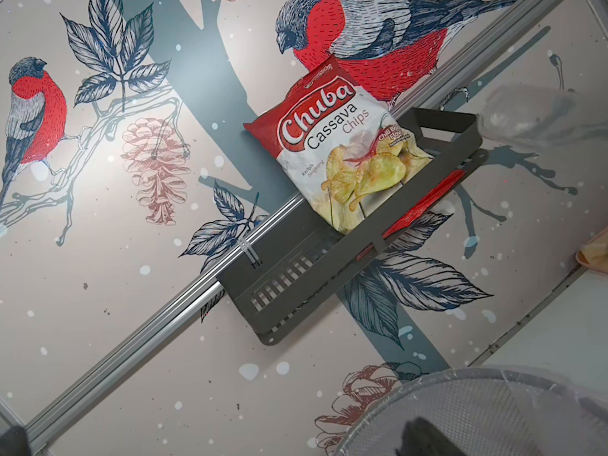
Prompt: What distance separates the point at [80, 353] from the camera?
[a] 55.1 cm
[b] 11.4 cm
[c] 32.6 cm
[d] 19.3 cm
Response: [a] 55.1 cm

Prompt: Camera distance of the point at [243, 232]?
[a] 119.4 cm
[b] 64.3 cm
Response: [b] 64.3 cm

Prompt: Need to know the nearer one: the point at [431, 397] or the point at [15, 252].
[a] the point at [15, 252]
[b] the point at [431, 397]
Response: [b] the point at [431, 397]

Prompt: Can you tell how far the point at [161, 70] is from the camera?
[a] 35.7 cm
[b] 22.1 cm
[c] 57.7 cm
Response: [c] 57.7 cm

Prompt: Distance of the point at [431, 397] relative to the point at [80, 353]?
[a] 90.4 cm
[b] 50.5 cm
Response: [b] 50.5 cm

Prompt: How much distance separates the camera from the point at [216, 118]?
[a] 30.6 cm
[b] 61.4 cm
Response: [b] 61.4 cm

